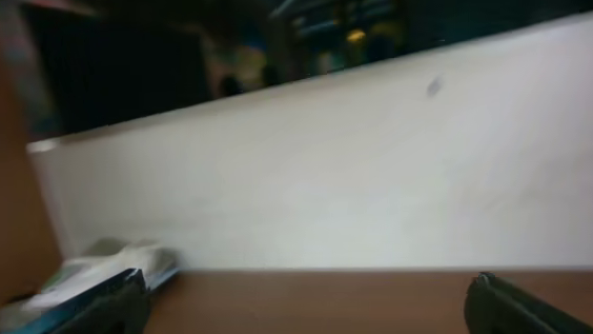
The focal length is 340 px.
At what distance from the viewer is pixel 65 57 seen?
88.9 centimetres

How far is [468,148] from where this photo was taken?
570mm

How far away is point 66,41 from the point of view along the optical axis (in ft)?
2.874

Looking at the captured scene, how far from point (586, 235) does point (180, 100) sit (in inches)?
32.44

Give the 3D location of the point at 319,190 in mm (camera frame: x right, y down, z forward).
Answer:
(45, 46, 680)

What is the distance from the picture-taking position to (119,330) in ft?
0.270

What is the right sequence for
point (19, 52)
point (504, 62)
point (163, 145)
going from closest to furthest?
point (504, 62) < point (163, 145) < point (19, 52)

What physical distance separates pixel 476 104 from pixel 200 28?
571 millimetres

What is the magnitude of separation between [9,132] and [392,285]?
1025mm

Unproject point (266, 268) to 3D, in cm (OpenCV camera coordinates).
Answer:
(-6.6, 22.4, 76.2)

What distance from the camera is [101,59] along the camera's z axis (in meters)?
0.849

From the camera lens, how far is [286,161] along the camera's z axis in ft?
2.264

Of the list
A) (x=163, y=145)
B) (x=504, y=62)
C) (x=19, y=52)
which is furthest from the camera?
(x=19, y=52)

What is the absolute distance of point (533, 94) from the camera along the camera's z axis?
520mm

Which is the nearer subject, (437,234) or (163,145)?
(437,234)

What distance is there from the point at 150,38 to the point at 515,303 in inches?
34.25

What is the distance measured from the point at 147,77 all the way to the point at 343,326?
684 millimetres

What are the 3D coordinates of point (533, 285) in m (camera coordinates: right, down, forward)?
(0.383, 0.190, 0.536)

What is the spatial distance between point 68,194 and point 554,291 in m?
1.099

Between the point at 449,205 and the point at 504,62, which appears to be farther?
the point at 449,205

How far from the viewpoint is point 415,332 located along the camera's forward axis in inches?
19.35

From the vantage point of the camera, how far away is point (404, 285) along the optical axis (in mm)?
612

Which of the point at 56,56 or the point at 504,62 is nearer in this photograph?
the point at 504,62
